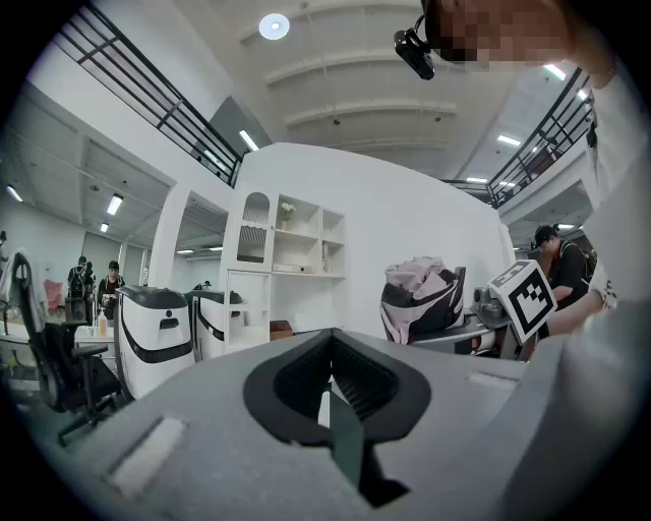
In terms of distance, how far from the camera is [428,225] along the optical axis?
4.775 feet

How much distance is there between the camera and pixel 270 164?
2.186m

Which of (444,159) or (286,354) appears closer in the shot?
(286,354)

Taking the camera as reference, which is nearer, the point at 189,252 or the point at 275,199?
the point at 275,199

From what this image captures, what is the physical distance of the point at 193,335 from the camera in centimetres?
119.8

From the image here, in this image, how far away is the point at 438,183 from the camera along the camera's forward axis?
1.574 meters

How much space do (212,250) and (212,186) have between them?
358.0cm

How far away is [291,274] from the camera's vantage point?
1.113 m

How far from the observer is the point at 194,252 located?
481.0 cm

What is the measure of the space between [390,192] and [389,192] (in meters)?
0.012

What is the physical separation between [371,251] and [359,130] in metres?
4.461

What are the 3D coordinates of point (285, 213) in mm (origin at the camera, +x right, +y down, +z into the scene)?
(-350, -377, 1226)

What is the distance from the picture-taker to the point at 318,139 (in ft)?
13.587

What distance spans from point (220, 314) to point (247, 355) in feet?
5.563

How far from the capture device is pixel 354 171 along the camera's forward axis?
1.812 metres

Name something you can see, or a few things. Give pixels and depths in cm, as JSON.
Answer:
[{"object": "umbrella", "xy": [417, 296], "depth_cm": 16.3}]

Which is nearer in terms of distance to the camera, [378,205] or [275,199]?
[275,199]

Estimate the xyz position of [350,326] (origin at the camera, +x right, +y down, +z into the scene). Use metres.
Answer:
(0.203, 0.599, 1.279)
